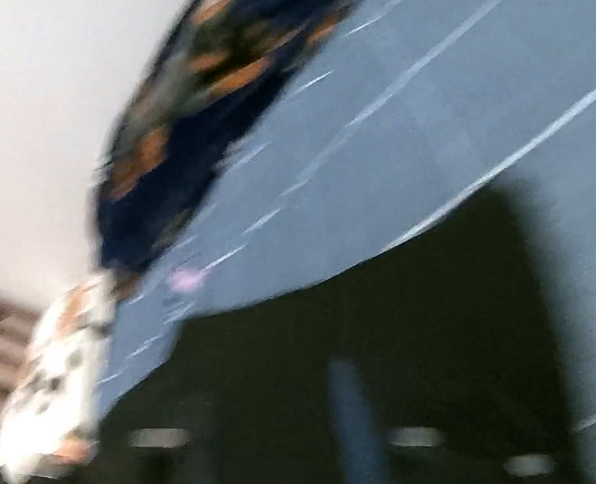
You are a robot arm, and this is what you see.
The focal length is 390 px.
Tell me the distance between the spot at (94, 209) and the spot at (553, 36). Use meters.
0.813 m
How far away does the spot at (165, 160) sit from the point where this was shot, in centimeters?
50.7 cm
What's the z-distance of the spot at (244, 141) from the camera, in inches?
19.0 in
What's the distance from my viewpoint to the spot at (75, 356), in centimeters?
74.8 cm
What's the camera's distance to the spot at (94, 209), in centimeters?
73.8 cm
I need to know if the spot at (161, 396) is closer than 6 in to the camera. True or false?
false
